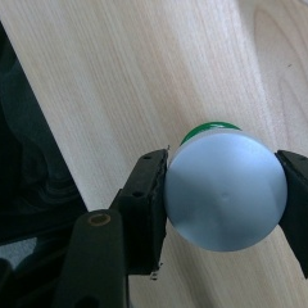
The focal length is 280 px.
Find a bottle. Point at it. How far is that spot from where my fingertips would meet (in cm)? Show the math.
Where the fingertips would meet: pixel (219, 175), depth ≈ 11.2 cm
Bottle: pixel (224, 193), depth ≈ 8.4 cm
Forward = object depth - fingertip depth = 8.4 - 11.2 = -2.8 cm
Right of the fingertips ≈ -0.1 cm
Down from the fingertips ≈ 0.3 cm
Total distance = √(forward² + right² + down²) = √((-2.8)² + (-0.1)² + 0.3²) = 2.8 cm
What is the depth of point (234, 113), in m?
0.157
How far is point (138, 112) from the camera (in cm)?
15.8
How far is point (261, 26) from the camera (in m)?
0.150
